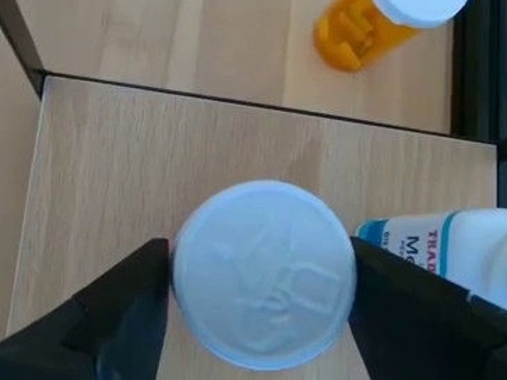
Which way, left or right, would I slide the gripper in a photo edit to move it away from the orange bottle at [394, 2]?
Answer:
Left
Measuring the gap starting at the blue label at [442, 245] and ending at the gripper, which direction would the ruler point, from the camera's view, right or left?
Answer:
Left
